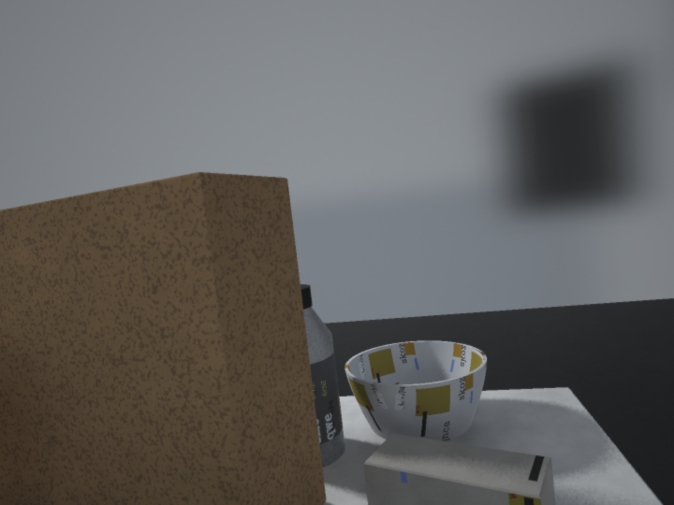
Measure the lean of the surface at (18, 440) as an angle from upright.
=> 0 degrees
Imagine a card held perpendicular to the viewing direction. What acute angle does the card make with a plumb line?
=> 4 degrees
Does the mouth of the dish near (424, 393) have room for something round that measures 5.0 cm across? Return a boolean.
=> true
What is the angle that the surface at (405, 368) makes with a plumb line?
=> 18 degrees
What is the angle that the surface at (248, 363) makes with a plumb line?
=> 0 degrees
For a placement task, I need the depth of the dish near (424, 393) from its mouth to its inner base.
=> 4.3 cm
